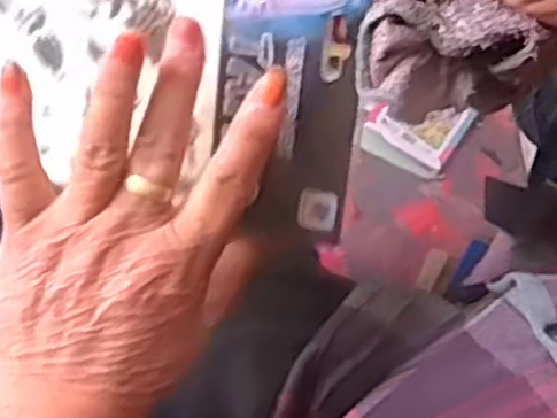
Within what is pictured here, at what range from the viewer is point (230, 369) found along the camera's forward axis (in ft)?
1.357

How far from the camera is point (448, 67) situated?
32.0 centimetres

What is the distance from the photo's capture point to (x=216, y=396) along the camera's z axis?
0.410 m

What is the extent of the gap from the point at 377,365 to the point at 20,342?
16.3cm

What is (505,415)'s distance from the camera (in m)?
0.266

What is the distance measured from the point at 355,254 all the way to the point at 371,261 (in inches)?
0.67

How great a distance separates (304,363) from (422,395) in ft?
0.373

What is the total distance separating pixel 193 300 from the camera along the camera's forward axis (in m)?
0.320

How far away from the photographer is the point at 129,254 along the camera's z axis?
1.008 ft

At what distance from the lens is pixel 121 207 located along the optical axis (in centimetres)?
30.7

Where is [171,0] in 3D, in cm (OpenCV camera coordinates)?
(-4.1, -8.1, 32.2)

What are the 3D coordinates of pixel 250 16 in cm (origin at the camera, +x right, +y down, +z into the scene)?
(-1.0, -7.3, 31.3)

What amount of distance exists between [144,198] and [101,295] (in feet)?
0.122

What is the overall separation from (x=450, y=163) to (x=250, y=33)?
567mm

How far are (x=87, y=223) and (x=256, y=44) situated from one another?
0.295 feet

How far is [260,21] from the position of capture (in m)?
0.312

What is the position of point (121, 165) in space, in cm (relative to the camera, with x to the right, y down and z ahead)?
(-5.6, -1.6, 30.5)

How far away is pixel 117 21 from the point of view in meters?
0.337
